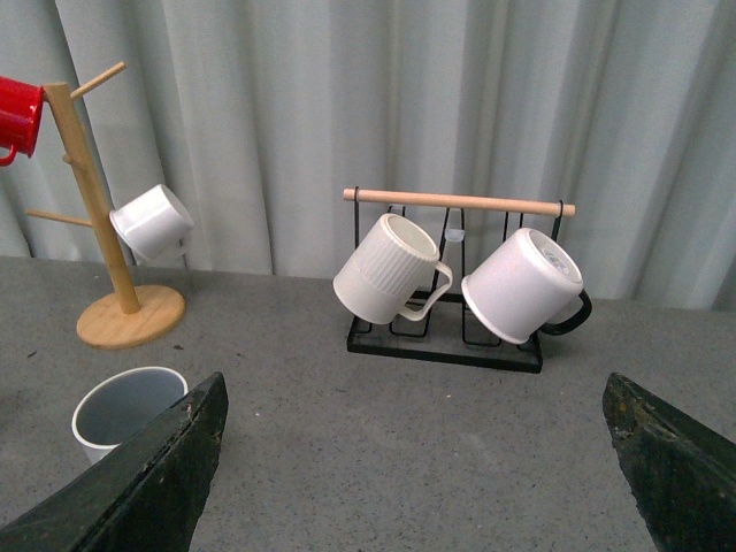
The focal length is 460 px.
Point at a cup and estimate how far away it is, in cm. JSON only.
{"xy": [397, 258], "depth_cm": 45.5}
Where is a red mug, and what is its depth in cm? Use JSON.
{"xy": [21, 100], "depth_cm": 42.2}
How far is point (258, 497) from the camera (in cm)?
38.2
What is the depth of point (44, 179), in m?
0.67
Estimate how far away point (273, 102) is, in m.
0.57
